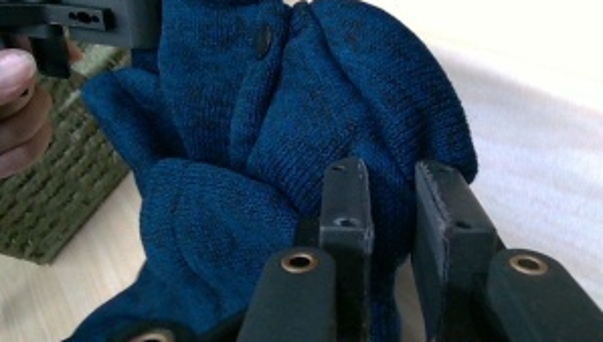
In this image, is the spot at (65, 197) over 800 mm away from the camera?
no

Estimate how far from the lens the spot at (523, 134) is. Roughly is fine. Reply in plain English.
Its depth is about 206 mm.

Please tell me the depth of the spot at (452, 247) as seen from the camera. Roughly is fine. Reply in plain English.
I'd say 73 mm.

At what distance from the camera does the spot at (593, 124) appear? Roughly is fine. Reply in plain English.
About 188 mm from the camera.

